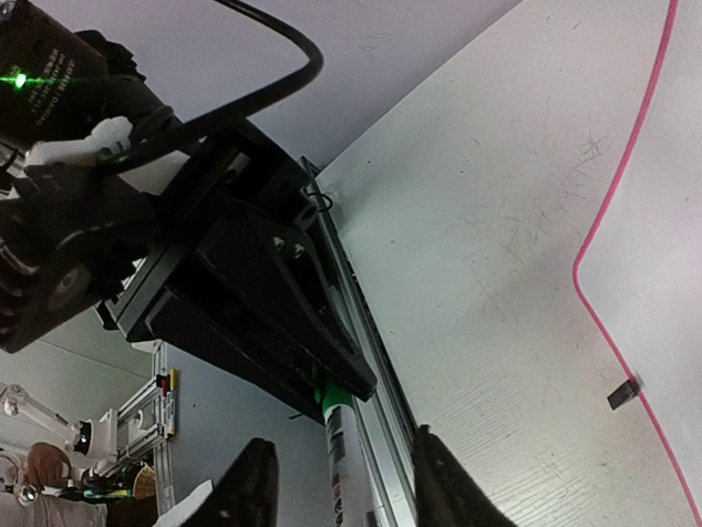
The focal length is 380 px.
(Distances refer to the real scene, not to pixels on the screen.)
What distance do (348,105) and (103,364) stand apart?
1.378m

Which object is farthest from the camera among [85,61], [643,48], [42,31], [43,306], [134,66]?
[643,48]

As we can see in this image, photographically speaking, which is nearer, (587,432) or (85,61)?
(85,61)

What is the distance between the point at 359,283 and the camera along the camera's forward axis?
20.47 inches

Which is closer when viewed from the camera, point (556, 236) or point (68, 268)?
point (68, 268)

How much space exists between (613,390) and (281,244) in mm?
310

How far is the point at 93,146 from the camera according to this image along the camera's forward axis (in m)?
0.081

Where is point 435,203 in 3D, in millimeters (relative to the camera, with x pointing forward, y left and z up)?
(493, -112, 80)

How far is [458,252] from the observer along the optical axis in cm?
43.8

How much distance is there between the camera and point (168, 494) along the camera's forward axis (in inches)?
23.71

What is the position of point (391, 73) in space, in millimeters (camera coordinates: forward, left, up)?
(626, -74, 340)

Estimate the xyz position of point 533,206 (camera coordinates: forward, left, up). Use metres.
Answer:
(0.397, -0.206, 0.064)

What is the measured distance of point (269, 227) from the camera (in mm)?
137

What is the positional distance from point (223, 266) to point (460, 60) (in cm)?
63.0

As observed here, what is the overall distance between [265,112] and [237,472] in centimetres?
64.6

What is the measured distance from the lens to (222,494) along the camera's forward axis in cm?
6.3

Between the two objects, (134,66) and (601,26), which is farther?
(601,26)

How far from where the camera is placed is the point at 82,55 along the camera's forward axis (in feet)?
0.362

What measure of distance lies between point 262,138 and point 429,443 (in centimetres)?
11.7

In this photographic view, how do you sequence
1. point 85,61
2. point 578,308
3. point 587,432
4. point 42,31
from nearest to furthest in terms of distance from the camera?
point 42,31 < point 85,61 < point 587,432 < point 578,308

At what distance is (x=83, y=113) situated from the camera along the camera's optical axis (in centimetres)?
12.0

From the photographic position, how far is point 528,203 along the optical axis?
401 mm

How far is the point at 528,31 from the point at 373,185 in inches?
14.78
